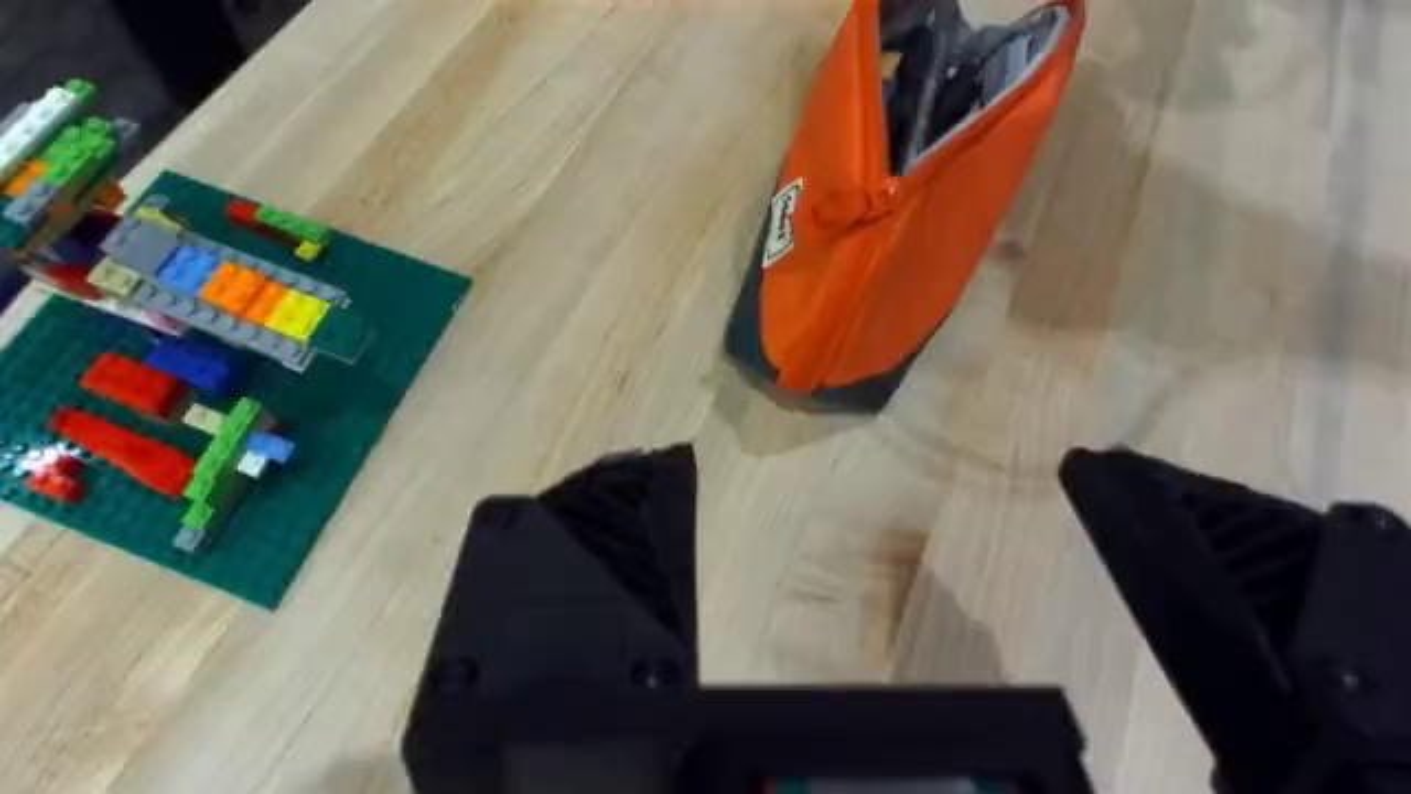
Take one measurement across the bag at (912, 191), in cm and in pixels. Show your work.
Physical span ≈ 9.5 cm
Edges: (793, 141), (998, 228)
Span in pixels = √((998 - 793)² + (228 - 141)²) = 223 px
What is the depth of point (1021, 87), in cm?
32.1
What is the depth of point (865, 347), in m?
0.311
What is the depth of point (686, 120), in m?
0.422
